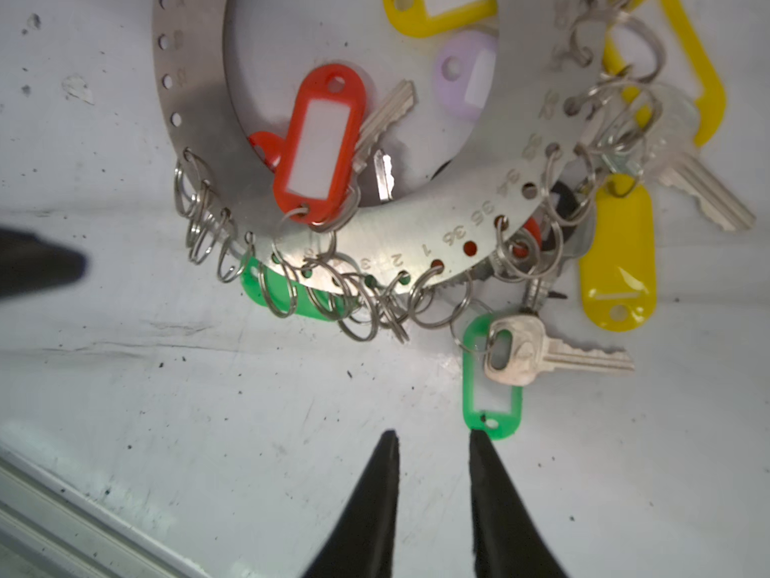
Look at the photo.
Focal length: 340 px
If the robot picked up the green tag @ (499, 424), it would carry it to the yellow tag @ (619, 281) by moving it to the right in the frame.
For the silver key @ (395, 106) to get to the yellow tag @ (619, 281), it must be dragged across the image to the right.
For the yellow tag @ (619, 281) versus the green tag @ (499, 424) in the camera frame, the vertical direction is up.
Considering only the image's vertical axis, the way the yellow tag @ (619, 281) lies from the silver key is down.
